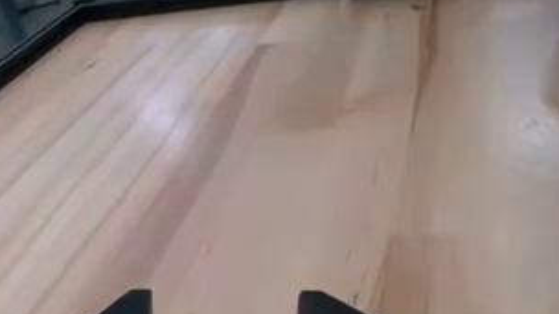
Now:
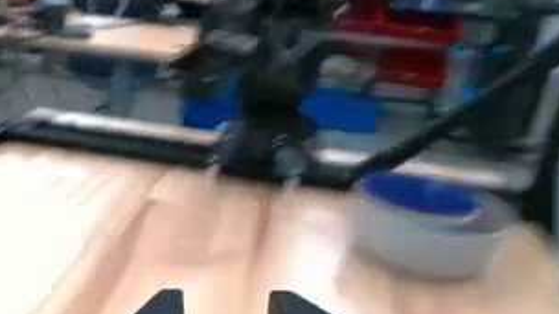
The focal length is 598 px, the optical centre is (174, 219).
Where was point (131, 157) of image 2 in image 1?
[236, 1]
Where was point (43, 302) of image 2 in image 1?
[111, 211]
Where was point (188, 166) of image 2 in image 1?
out of view
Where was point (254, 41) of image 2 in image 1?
out of view
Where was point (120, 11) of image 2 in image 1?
out of view
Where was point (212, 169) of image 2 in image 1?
out of view
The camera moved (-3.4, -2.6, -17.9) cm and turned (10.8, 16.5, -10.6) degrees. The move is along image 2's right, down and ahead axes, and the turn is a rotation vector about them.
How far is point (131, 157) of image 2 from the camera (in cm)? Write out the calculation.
Same point in image 1: (236, 1)
Lens distortion: small
With the camera's turn undone = (236, 1) rotated by (-10.8, -16.5, 10.6) degrees = (91, 120)
Disparity in x = 91 - 131 = -40 px
Pixels from centre = 91 - 174 = -83 px
Depth = (focal length · move right - pixels from centre · move ahead) / disparity = (598 · (-3.4) - (-83) · (-17.9)) / (-40) = (-2033.2 - 1485.7) / (-40) = -3518.9 / (-40) = 88.0 cm
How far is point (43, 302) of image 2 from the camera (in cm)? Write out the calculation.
Same point in image 1: (111, 211)
Lens distortion: small
With the camera's turn undone = (111, 211) rotated by (-10.8, -16.5, 10.6) degrees = (-84, 299)
Disparity in x = -84 - 43 = -127 px
Pixels from centre = -84 - 174 = -258 px
Depth = (focal length · move right - pixels from centre · move ahead) / disparity = (598 · (-3.4) - (-258) · (-17.9)) / (-127) = (-2033.2 - 4618.2) / (-127) = -6651.4 / (-127) = 52.4 cm
